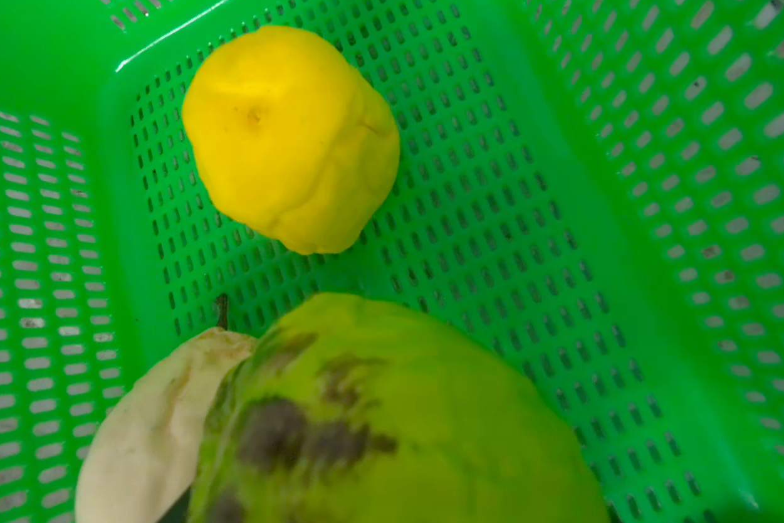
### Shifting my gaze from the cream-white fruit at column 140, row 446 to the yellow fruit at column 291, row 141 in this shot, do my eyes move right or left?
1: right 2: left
1: right

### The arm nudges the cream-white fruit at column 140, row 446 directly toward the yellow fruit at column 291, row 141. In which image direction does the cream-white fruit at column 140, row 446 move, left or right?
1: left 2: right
2: right

